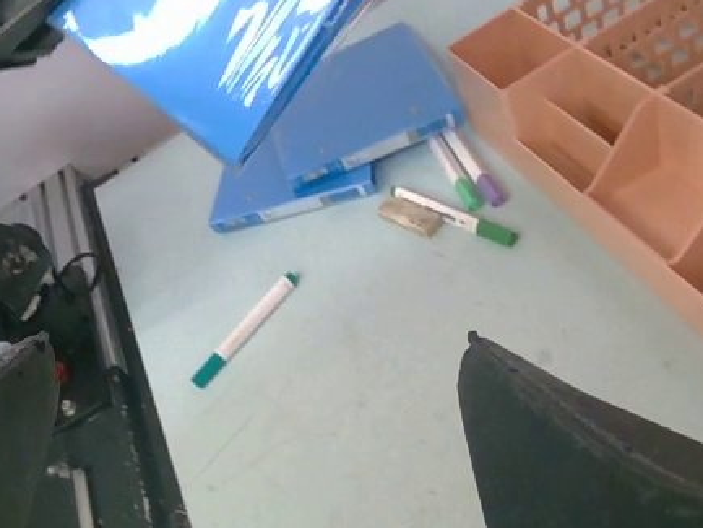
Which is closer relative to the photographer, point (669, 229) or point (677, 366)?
point (677, 366)

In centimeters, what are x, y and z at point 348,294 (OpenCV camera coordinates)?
(-0.5, 2.5, 57.0)

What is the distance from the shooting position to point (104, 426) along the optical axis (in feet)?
1.866

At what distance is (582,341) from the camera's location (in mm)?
476

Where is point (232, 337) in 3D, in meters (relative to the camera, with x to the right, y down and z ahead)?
(-0.099, 0.060, 0.572)

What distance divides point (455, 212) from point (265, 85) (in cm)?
28.8

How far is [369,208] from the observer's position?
0.621 meters

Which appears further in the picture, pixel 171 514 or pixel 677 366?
pixel 171 514

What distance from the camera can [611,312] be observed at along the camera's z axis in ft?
1.578

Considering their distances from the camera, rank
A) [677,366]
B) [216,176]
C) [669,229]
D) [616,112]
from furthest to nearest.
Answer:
1. [216,176]
2. [616,112]
3. [669,229]
4. [677,366]

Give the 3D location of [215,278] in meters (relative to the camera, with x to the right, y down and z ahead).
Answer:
(-0.127, 0.014, 0.637)

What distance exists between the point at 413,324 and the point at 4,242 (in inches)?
13.41

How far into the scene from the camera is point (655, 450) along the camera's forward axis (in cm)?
9.2

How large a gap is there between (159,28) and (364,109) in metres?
0.360

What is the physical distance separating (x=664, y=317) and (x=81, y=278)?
522 mm

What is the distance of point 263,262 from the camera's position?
629mm

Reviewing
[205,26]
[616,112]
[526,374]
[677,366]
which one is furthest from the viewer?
[616,112]

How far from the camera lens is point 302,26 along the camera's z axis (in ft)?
0.989

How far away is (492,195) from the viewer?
1.869ft

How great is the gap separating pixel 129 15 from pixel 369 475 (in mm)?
316

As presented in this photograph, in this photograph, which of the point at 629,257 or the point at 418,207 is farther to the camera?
the point at 418,207

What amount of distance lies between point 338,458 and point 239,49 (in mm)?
288

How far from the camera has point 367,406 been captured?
1.635 feet
